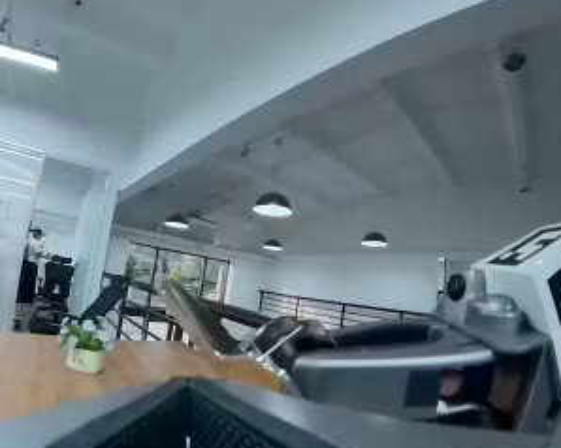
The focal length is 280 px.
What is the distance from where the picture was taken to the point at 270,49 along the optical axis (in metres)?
1.72

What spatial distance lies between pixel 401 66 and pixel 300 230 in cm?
517.9

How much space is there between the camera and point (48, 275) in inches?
126.03

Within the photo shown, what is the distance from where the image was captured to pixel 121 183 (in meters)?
3.24

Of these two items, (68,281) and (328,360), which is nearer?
(328,360)

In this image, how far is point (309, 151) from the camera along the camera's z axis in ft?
14.22

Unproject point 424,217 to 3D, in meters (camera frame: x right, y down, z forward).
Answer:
(2.786, -0.135, 5.646)

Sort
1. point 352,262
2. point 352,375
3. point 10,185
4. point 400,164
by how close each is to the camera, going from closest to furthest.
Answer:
1. point 352,375
2. point 10,185
3. point 400,164
4. point 352,262

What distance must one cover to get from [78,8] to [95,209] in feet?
8.13

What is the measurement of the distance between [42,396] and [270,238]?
19.655ft

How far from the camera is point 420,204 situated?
18.783 feet

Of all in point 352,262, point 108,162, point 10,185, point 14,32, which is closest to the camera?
point 14,32

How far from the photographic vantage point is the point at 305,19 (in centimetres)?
155.6

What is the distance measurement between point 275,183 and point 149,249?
2769mm

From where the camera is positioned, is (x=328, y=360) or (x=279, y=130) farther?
(x=279, y=130)

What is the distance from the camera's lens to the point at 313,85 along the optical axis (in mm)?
1536

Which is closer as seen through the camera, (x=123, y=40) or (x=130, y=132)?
(x=123, y=40)

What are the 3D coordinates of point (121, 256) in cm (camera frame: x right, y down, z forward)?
(-300.0, 63.9, 482.3)

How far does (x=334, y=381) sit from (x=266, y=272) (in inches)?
252.34

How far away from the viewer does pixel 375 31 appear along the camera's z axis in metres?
1.26

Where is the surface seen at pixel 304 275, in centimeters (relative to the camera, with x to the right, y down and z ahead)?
(54.8, 115.4, 655.7)

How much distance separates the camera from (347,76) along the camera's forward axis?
4.781 feet

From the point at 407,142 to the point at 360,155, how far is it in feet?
2.39
